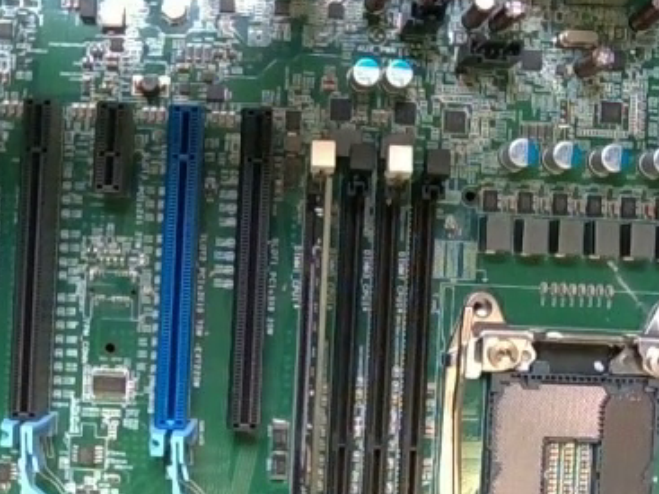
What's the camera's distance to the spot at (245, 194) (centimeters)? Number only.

19.8

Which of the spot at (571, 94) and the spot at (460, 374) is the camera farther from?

spot at (571, 94)

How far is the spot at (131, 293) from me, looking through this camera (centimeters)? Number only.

20.1

